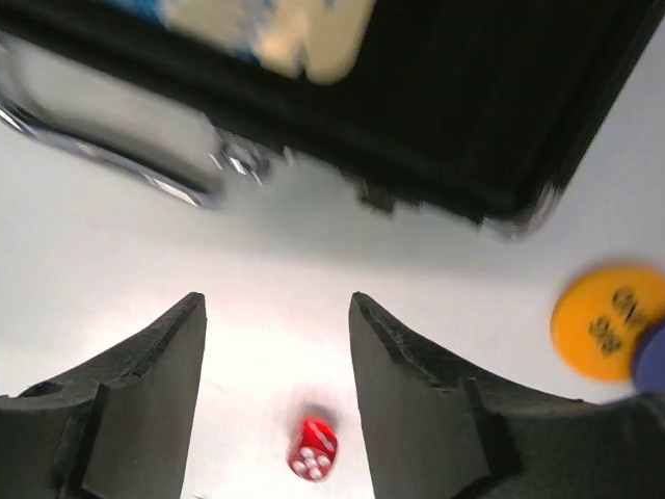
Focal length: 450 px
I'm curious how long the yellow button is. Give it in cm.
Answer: approx. 5 centimetres
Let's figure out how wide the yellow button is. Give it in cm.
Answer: approx. 3 centimetres
